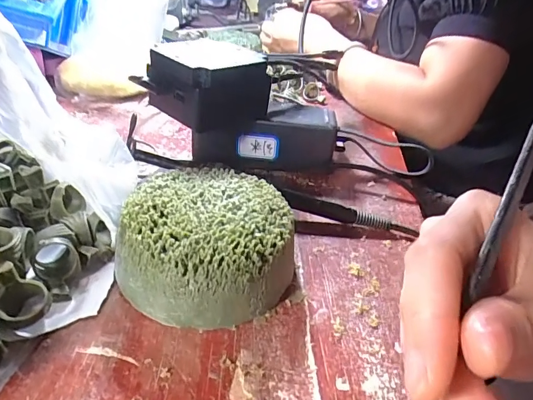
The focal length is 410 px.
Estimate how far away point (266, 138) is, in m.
0.356
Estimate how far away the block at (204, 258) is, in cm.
25.5
